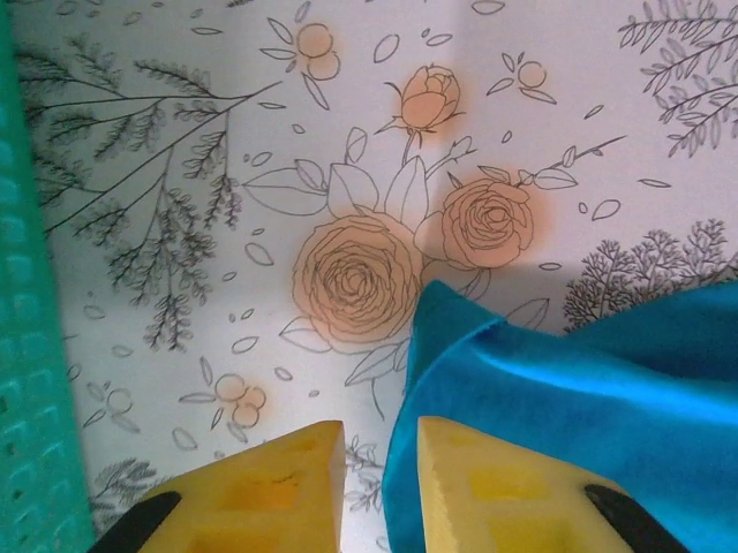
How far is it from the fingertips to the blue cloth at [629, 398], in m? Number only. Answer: 0.070
